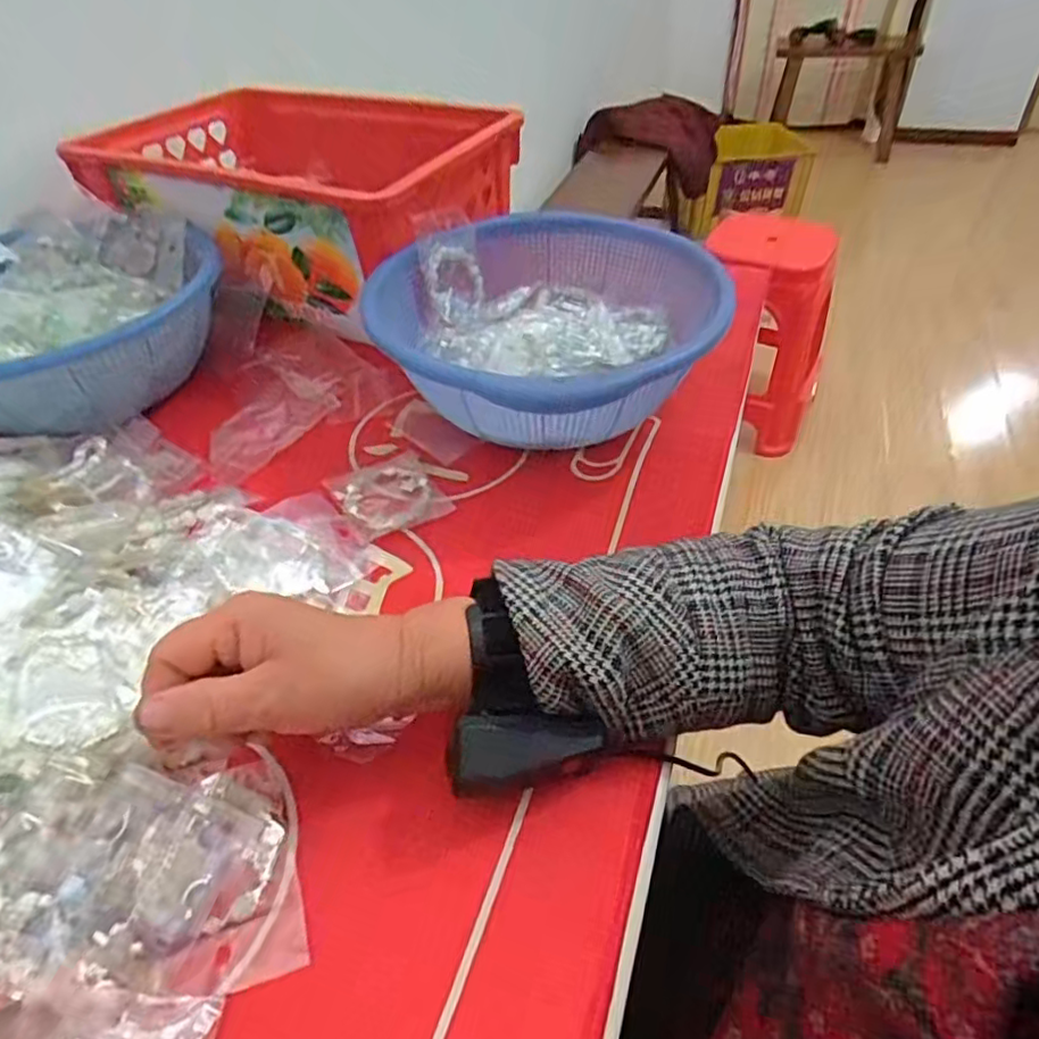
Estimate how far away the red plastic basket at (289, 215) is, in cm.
65.8
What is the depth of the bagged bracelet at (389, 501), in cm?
46.7
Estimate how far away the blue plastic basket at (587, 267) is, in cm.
51.1
